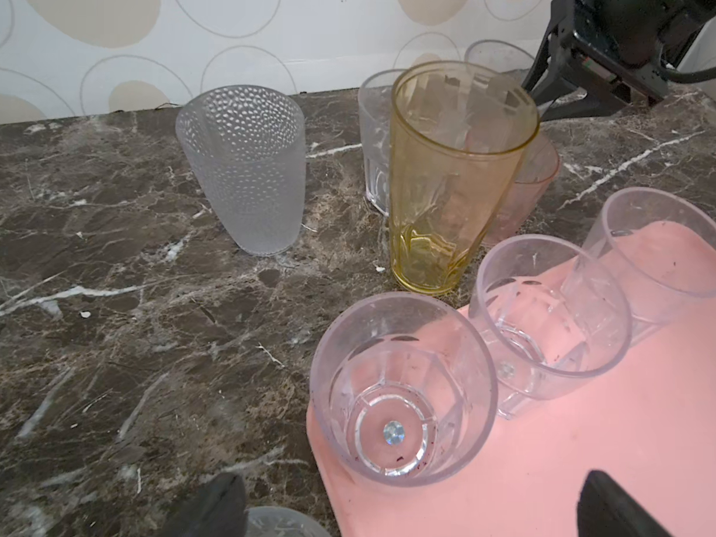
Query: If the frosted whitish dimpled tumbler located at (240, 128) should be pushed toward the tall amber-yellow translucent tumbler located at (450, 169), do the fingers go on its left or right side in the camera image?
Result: Left
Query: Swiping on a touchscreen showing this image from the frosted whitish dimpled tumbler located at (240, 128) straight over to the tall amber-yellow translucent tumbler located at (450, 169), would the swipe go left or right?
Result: Right
